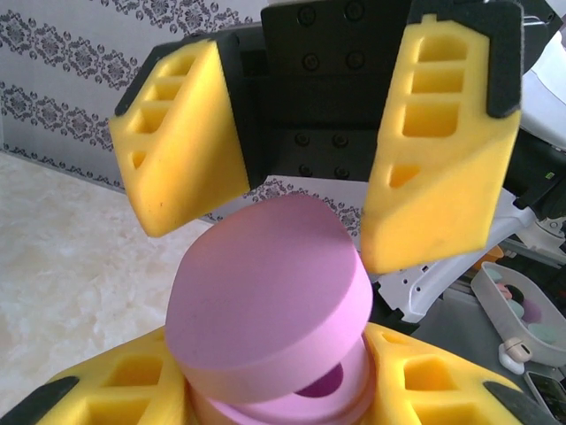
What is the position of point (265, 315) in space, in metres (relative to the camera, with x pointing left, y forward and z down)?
(0.002, 0.063, 0.018)

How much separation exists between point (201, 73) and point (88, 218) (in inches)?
22.91

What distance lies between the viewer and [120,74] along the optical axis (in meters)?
0.642

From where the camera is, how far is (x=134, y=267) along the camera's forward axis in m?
0.549

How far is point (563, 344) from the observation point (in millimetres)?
717

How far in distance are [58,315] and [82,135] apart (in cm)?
41.5

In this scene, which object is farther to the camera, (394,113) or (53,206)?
(53,206)

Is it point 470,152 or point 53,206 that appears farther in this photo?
point 53,206

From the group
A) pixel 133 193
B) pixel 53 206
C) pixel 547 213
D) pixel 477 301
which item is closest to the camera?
pixel 133 193

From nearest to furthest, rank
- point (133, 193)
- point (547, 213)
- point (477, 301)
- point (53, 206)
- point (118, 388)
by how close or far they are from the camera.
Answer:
1. point (118, 388)
2. point (133, 193)
3. point (547, 213)
4. point (53, 206)
5. point (477, 301)

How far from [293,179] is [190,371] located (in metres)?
0.678

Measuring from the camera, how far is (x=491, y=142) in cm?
6.5

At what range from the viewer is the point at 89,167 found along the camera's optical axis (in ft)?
2.456

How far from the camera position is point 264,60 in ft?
0.469

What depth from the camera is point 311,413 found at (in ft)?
0.199

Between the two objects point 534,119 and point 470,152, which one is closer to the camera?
point 470,152

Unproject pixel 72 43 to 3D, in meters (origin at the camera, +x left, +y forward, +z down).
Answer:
(0.367, 0.618, -0.308)

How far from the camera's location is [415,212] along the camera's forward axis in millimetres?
67

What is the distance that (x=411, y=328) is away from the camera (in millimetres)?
449

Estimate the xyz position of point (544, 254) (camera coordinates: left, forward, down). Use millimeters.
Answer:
(-935, 1203, 137)

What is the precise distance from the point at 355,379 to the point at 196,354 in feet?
0.102

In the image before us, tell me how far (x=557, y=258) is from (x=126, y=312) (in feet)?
4.568

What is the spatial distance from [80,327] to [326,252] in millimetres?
471
